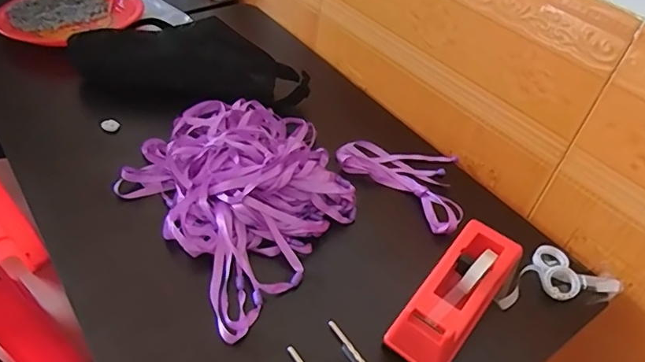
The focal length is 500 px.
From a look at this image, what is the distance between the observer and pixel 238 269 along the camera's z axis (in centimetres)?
52.3

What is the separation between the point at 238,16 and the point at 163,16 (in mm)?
178

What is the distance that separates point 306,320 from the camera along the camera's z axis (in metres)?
0.50

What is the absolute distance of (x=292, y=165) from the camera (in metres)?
0.59

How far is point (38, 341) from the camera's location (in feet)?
3.44

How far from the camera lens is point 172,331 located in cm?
48.7

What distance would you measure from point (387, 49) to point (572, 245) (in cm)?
38.2

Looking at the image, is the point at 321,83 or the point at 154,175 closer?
the point at 154,175

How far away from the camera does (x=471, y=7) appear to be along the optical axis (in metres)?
0.61

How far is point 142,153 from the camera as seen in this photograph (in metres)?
0.65

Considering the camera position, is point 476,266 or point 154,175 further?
point 154,175

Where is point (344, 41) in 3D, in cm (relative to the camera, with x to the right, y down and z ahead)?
(3.7, -23.7, 85.3)

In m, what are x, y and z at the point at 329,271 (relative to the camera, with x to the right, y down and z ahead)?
(0.008, 0.100, 0.554)

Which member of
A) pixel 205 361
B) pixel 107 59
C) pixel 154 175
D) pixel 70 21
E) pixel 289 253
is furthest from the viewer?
pixel 70 21

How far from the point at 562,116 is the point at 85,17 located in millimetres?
840

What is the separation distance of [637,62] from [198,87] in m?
0.61

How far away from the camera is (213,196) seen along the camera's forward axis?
0.57m

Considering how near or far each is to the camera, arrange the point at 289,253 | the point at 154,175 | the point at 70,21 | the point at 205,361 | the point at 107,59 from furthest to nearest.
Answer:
1. the point at 70,21
2. the point at 107,59
3. the point at 154,175
4. the point at 289,253
5. the point at 205,361

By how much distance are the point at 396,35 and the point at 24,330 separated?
91.9cm

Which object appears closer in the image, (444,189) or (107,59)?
(444,189)

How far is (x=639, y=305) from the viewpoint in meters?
0.58

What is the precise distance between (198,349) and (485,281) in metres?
0.28

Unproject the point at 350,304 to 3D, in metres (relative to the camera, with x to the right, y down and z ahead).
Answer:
(0.028, 0.128, 0.519)
